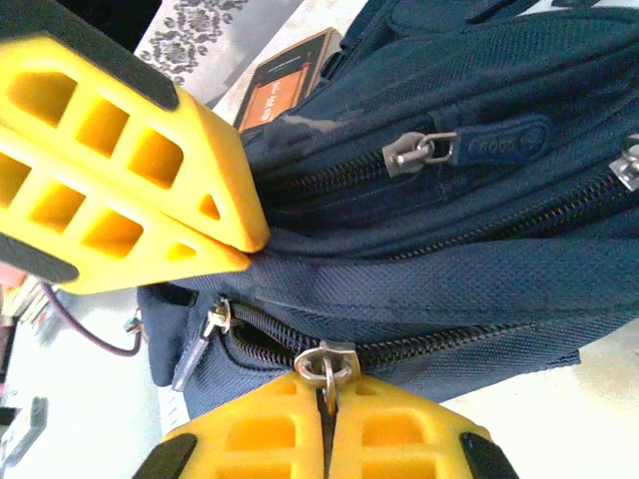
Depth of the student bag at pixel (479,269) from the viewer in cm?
It's roughly 8.3 cm from the lens.
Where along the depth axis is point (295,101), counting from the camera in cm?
Maybe 40.5 cm.
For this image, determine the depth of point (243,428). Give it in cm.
6.9 cm.
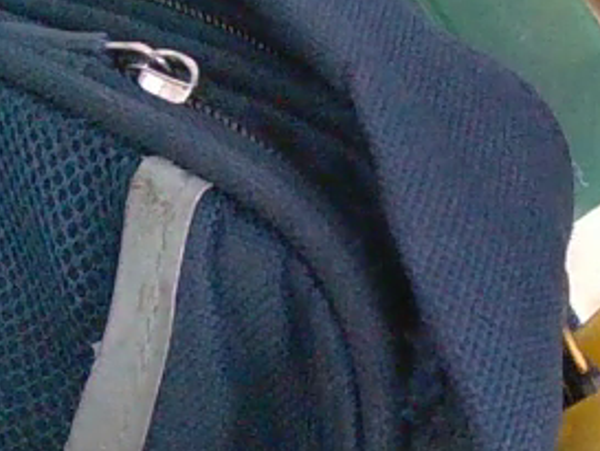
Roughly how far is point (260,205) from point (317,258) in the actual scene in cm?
Around 1.2 cm.
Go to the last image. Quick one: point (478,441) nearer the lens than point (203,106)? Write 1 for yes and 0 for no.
1
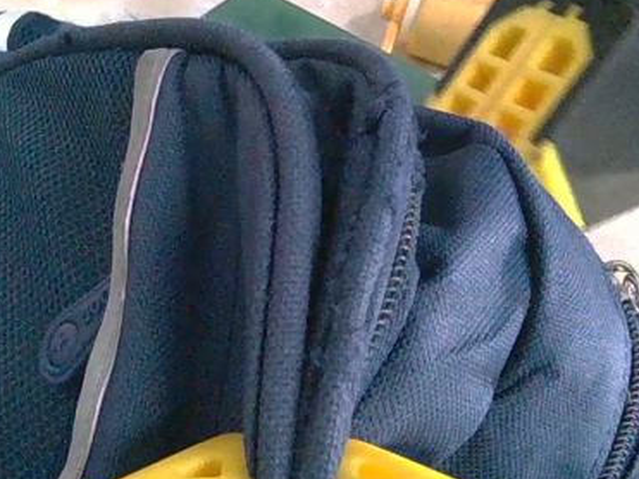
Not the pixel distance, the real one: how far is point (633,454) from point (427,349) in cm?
About 4.4 cm.
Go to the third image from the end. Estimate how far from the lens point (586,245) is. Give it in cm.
8.1 cm from the camera.
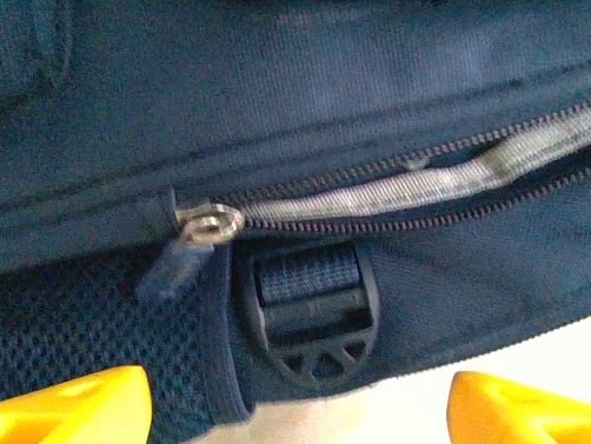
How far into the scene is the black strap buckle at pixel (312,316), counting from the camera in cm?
11.1 cm or so.
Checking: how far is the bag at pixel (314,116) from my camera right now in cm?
8.5 cm, roughly.
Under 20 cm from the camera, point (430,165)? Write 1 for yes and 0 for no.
1
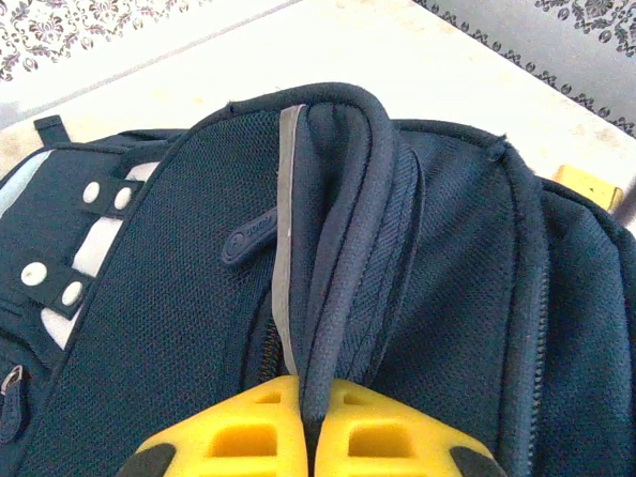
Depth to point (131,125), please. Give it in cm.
It's 43.6 cm away.
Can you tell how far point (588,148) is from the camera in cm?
Estimated at 48.9 cm.
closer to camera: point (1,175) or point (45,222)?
The nearer one is point (45,222).
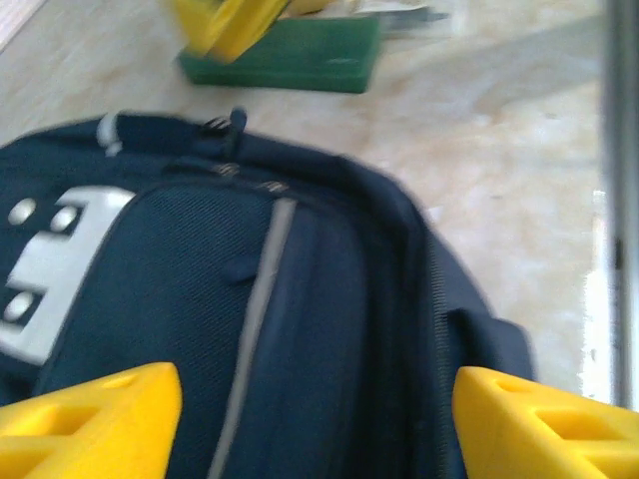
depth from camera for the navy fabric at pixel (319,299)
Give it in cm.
20.5 cm.
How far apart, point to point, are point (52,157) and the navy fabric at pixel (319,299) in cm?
About 24.9 cm.
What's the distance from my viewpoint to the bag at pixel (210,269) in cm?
Around 21.3 cm.
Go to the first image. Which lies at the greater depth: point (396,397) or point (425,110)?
Point (425,110) is farther.
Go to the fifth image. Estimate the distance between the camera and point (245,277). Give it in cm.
It's roughly 13.5 cm from the lens.
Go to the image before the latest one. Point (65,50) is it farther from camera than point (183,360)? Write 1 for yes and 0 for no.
1
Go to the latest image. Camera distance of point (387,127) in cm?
Close to 31.9 cm.
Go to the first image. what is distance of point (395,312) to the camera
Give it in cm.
Close to 8.2 cm.
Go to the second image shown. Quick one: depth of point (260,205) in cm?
10.5 cm.
